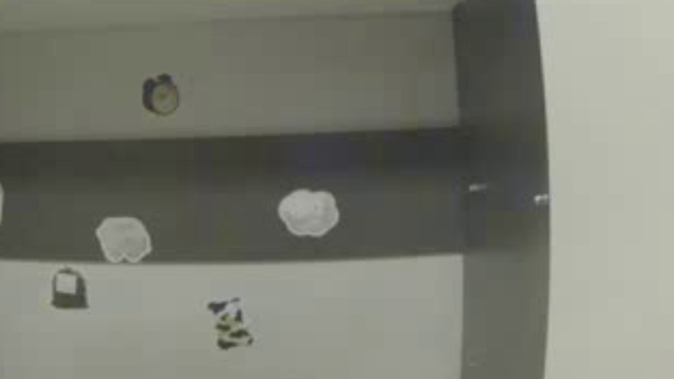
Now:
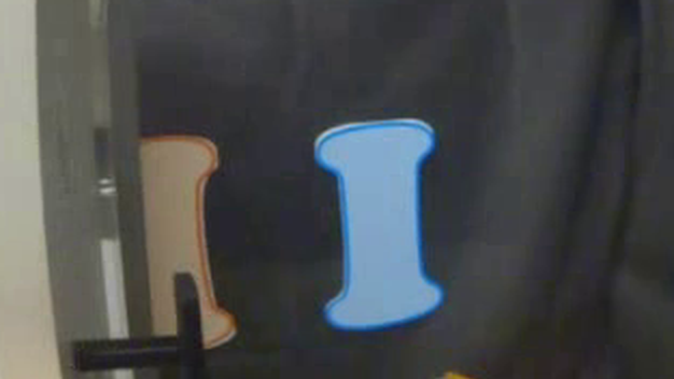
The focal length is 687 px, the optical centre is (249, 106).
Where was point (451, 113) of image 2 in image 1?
out of view
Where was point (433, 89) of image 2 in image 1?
out of view
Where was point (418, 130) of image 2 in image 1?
out of view
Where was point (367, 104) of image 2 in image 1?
out of view
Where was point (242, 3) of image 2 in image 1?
out of view
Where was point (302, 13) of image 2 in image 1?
out of view
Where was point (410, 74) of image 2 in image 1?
out of view
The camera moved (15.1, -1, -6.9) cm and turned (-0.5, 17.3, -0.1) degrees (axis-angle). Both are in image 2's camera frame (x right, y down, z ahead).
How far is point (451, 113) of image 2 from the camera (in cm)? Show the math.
Match in image 1: out of view, so can't triangulate
Depth by eye ≈ 87.2 cm
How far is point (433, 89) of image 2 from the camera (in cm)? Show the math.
Match in image 1: out of view, so can't triangulate
Depth by eye ≈ 87.4 cm
